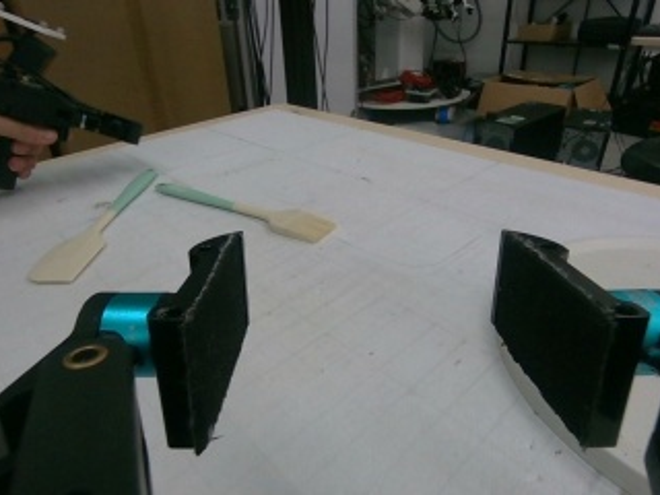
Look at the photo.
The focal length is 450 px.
Is a beige spatula in the frame? Answer yes or no.

yes

